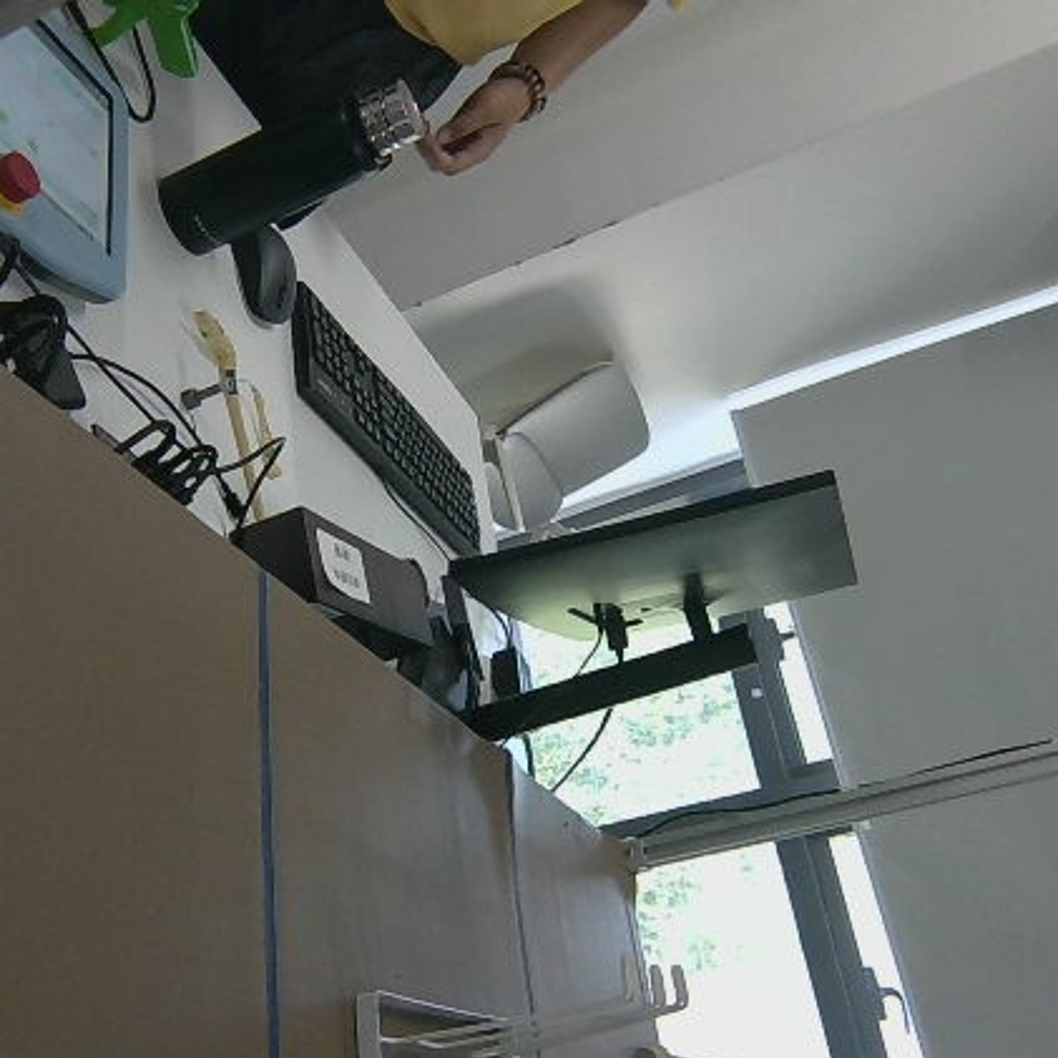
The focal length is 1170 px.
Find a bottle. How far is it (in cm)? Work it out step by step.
Position in the image: (290, 164)
Edges: (172, 225), (415, 103)
Size in pixels = √((415 − 172)² + (225 − 103)²) = 272 px
Physical size ≈ 22.8 cm
Depth = focal length × physical size / size in pixels = 1170 × 22.8 / 272 = 98.1 cm
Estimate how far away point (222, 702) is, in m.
0.65
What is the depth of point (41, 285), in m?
0.79
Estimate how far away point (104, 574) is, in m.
0.58
